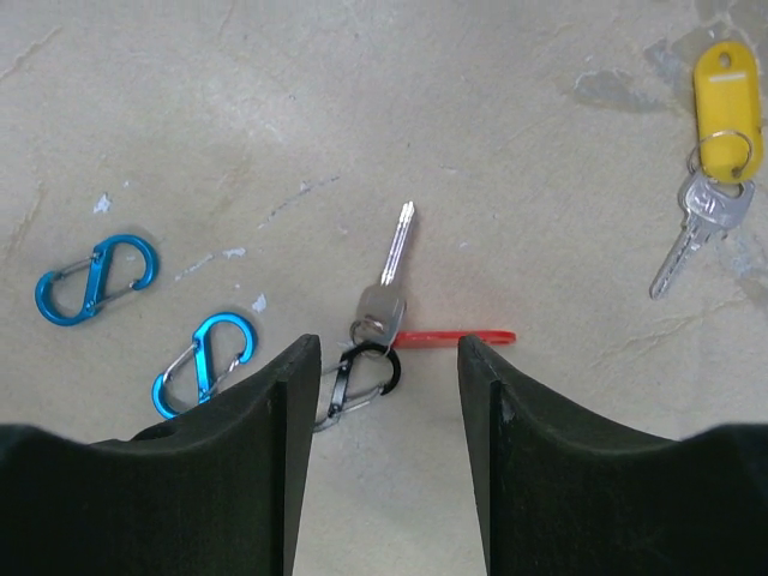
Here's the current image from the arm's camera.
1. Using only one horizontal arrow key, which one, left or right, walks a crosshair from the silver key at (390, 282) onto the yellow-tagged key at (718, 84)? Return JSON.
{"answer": "right"}
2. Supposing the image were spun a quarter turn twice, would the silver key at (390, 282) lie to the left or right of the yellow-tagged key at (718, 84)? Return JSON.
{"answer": "right"}
